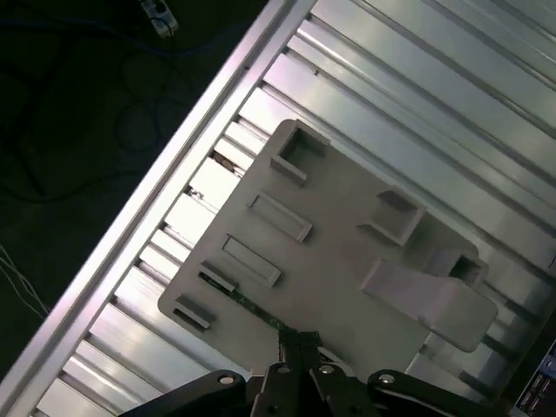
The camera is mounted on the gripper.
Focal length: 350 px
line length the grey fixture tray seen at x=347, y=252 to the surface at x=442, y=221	9.6 centimeters
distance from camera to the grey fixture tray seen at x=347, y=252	30.6 centimeters
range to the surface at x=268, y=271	29.5 centimeters
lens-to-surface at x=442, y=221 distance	31.8 centimeters
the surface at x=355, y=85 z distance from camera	32.2 centimeters
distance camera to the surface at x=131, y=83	114.1 centimeters
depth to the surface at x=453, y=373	31.1 centimeters
